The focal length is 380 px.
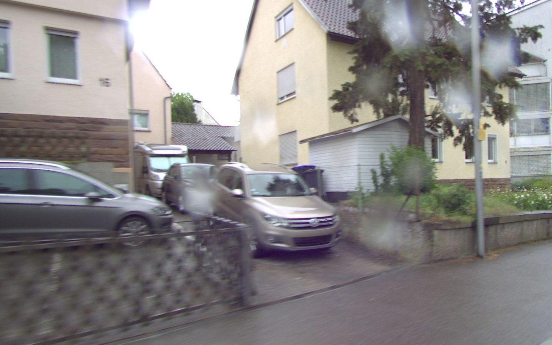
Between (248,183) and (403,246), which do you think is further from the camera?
(248,183)

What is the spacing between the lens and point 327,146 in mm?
11265

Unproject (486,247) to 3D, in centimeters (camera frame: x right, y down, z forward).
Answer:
(456, 156, 794)

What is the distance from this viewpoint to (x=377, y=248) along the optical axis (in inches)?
303

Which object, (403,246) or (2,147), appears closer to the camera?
(403,246)

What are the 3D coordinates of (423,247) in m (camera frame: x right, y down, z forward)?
(2.68, 1.30, 6.71)

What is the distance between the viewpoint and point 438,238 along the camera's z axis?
6.84 meters

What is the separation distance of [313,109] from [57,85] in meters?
8.71

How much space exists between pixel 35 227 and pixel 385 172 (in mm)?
7999

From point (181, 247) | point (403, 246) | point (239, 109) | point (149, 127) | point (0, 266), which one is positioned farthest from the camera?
point (149, 127)

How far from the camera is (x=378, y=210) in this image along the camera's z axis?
7.90 m

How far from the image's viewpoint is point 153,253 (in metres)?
7.24

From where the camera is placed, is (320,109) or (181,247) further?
(320,109)

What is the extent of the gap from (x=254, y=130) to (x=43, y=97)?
11152 millimetres

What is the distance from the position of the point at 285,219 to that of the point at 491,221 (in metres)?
4.69

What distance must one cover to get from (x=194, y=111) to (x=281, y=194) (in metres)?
47.1

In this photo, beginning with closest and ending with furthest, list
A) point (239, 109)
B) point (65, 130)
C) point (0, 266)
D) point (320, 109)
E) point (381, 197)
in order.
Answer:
point (0, 266) < point (381, 197) < point (65, 130) < point (320, 109) < point (239, 109)

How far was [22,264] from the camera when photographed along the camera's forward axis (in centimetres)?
640

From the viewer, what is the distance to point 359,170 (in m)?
10.0

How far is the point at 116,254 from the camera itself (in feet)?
23.6

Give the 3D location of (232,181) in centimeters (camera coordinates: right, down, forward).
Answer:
(-93, 19, 857)

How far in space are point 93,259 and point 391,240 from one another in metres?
5.44

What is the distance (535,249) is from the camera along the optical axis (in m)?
8.41
